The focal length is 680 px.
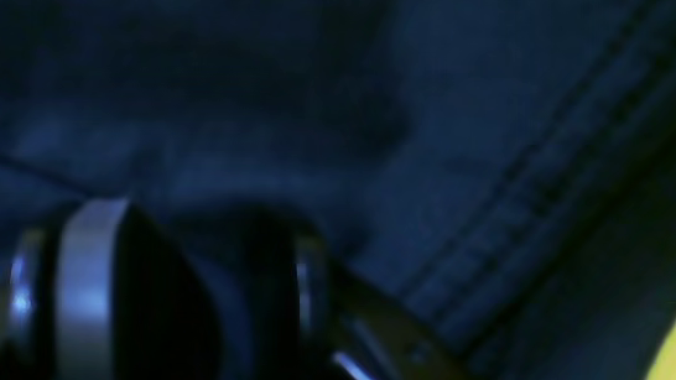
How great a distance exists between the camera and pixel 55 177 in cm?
11.7

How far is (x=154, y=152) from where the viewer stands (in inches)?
4.70

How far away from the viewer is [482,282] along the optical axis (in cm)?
11.0

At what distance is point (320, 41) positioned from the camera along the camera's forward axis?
0.122m

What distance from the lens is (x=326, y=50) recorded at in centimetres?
12.2

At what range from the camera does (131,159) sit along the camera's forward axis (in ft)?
0.390

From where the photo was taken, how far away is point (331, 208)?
0.384ft

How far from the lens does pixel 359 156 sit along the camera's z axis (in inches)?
4.77
